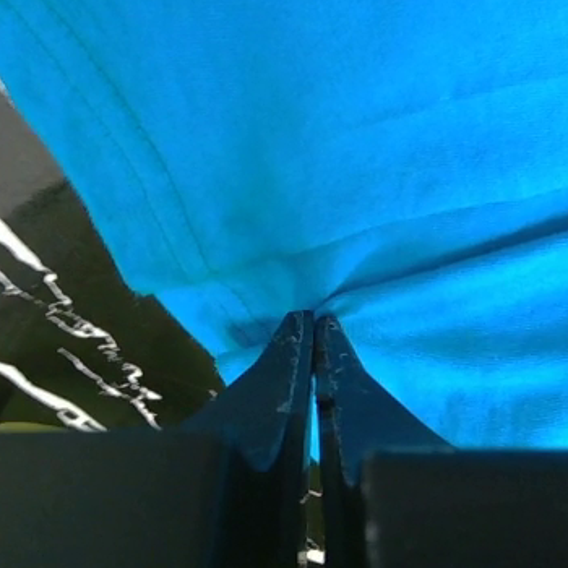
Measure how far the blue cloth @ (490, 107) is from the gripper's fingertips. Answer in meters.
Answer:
0.064 m
